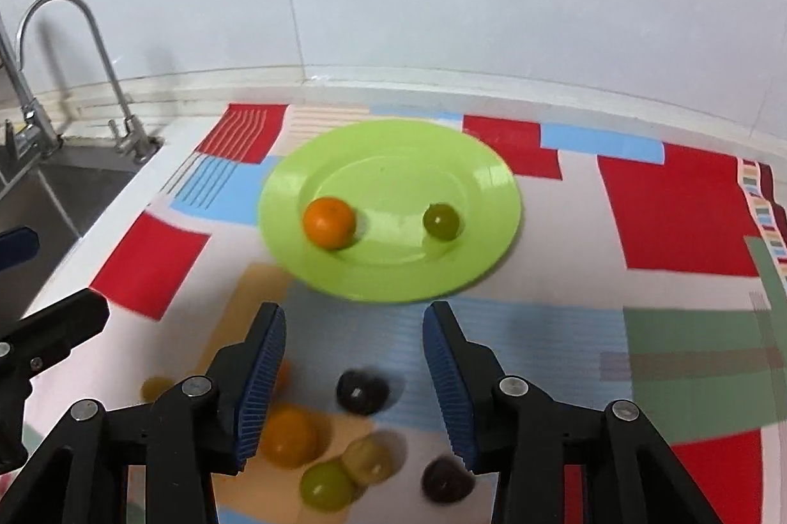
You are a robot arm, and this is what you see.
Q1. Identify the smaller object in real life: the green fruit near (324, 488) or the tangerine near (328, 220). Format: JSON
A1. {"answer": "green fruit"}

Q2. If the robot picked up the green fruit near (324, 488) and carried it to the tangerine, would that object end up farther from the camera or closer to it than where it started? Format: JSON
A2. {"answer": "farther"}

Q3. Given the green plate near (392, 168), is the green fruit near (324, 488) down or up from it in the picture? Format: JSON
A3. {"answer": "down"}

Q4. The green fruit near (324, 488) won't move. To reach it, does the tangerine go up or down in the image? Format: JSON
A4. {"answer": "down"}

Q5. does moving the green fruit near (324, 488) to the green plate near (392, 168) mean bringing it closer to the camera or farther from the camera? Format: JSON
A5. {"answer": "farther"}

